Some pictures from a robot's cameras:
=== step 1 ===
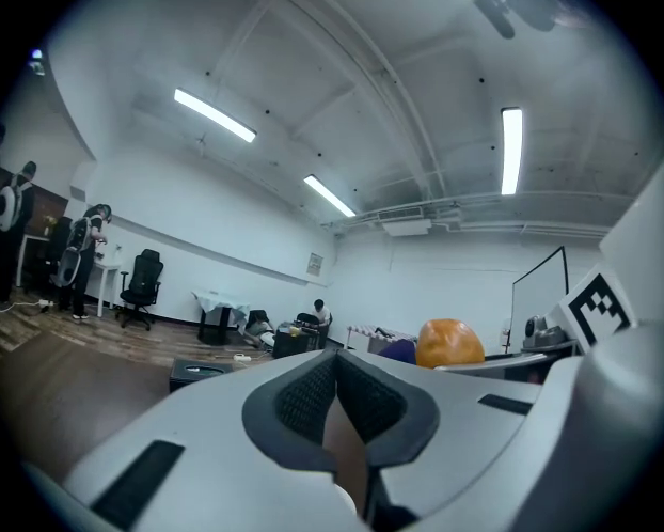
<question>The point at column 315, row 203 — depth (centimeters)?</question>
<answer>About 380 cm</answer>
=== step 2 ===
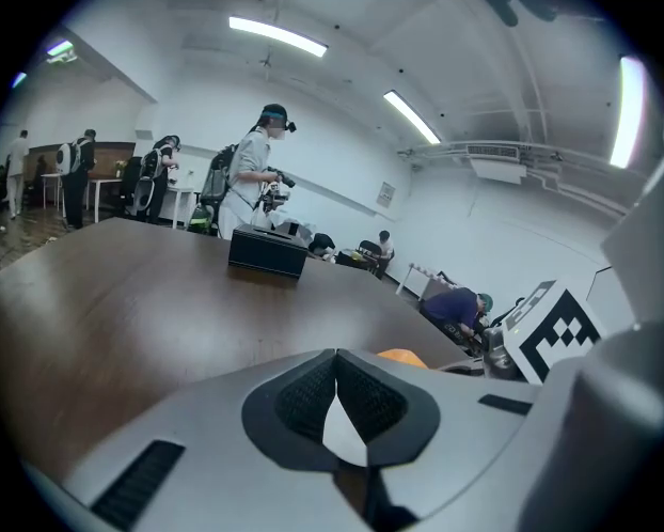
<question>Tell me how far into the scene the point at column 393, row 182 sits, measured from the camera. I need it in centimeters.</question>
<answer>About 362 cm</answer>
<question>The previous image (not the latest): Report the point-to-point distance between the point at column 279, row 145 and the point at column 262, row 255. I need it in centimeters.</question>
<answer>About 217 cm</answer>
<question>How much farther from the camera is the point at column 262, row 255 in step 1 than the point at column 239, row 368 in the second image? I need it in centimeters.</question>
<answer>314 cm</answer>
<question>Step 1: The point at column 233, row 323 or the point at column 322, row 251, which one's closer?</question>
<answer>The point at column 233, row 323</answer>
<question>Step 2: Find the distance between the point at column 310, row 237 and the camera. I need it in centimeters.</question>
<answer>About 266 cm</answer>
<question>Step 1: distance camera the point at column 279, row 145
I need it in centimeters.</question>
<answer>About 233 cm</answer>
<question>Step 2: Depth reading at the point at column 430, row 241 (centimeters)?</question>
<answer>About 322 cm</answer>
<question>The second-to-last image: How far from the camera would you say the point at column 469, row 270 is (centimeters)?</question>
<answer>About 248 cm</answer>
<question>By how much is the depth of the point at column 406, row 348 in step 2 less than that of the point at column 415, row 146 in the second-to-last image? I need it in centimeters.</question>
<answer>163 cm</answer>
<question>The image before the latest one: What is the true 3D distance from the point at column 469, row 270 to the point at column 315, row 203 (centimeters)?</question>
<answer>About 364 cm</answer>
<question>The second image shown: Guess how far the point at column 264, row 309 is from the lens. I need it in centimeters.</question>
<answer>About 29 cm</answer>
